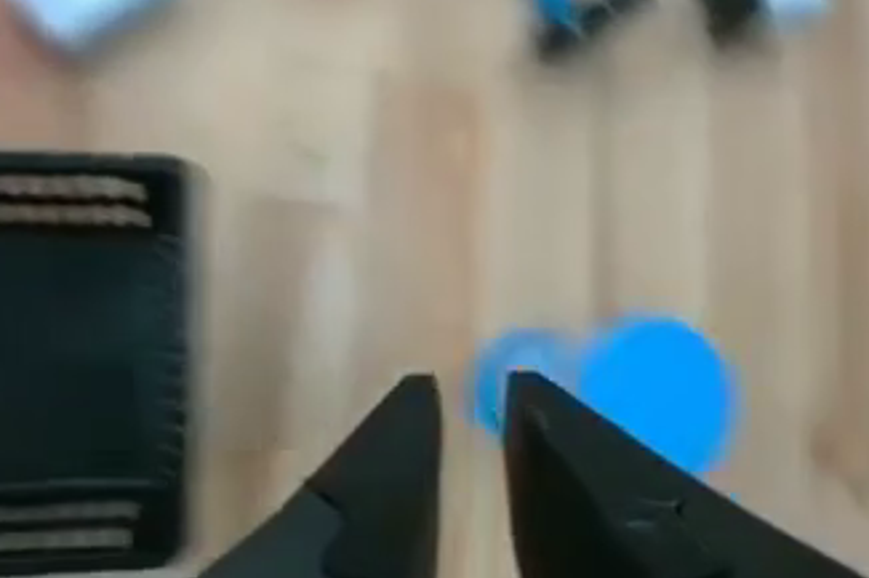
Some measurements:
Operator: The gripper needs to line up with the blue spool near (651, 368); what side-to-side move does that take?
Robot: 5.4 centimetres to the right
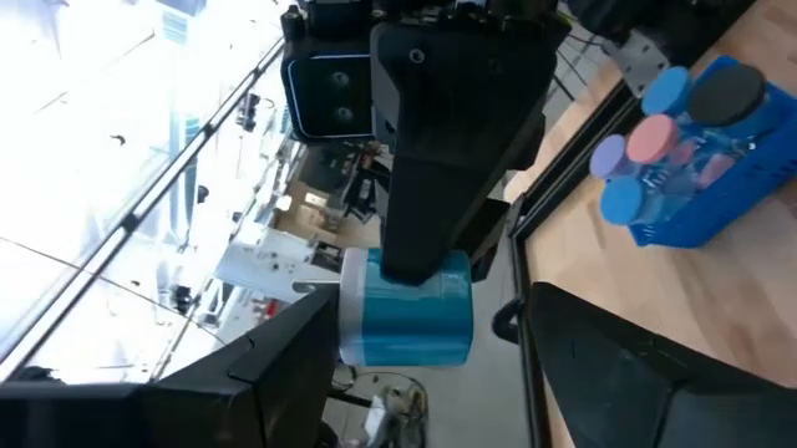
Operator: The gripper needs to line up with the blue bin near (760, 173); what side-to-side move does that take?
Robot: 26.9 centimetres to the right
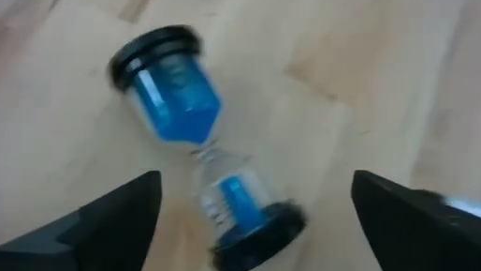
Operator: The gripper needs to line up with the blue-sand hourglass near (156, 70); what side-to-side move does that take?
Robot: 4.2 centimetres to the left
